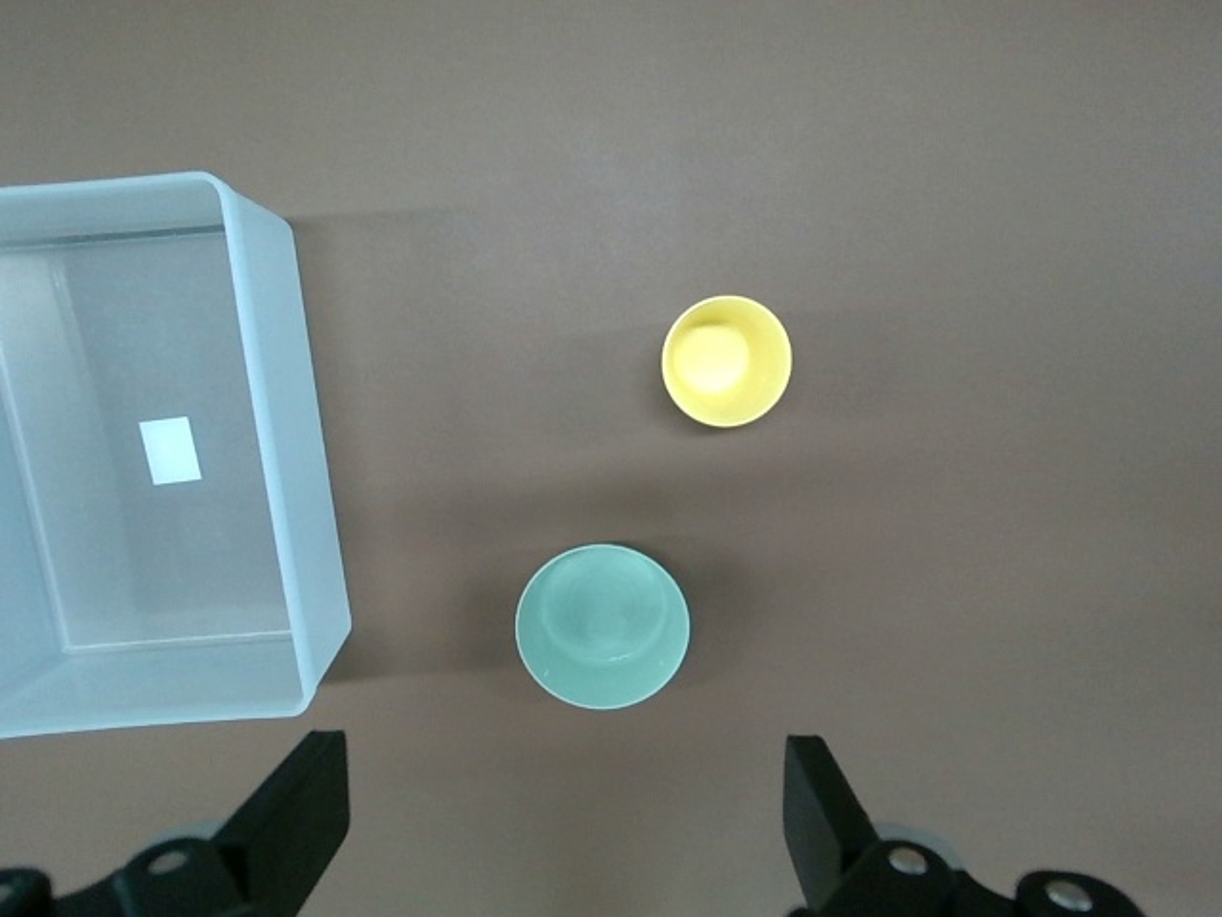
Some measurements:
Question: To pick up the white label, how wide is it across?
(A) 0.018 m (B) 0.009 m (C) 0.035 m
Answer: (C)

